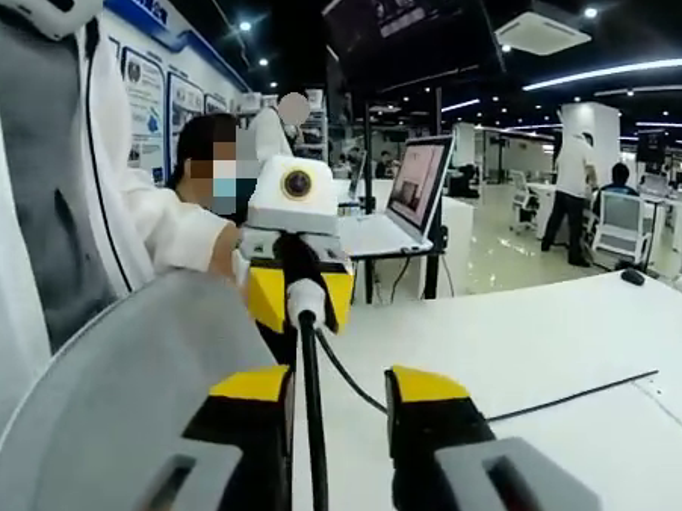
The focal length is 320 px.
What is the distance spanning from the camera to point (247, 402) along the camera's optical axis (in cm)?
8.5

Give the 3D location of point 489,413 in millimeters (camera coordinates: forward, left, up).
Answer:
(384, -211, -233)

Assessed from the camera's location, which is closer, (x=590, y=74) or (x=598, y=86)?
(x=590, y=74)

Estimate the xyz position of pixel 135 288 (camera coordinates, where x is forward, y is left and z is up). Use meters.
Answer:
(0.293, 0.222, -0.040)

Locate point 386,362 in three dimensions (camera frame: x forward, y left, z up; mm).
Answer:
(530, -78, -187)

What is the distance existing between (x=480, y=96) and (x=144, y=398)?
5.824 metres

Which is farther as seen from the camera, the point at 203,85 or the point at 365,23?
the point at 203,85

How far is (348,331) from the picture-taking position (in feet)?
2.067

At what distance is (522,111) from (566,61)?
1.549 meters

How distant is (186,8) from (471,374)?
3.492m

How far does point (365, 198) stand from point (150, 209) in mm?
1305

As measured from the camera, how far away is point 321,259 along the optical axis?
0.753ft

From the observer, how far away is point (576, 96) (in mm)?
4202

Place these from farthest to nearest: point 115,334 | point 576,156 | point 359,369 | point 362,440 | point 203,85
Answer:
point 203,85 → point 576,156 → point 359,369 → point 362,440 → point 115,334

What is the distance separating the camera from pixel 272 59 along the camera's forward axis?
4.266 m

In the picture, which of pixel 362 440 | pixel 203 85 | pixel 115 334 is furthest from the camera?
pixel 203 85

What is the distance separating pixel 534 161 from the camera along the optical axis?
15.406 feet

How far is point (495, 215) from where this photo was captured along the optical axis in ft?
16.288

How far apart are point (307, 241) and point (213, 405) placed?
0.190 metres

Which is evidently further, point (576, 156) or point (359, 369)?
point (576, 156)

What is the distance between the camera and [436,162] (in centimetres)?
67.8

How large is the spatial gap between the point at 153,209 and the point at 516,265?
3402mm

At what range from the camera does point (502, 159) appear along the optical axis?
493.9 centimetres
